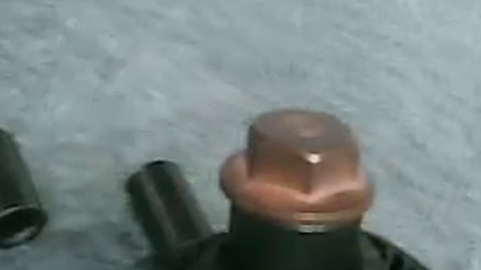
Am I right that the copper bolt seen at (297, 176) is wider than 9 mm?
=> yes
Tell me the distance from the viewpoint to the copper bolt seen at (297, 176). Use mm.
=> 109
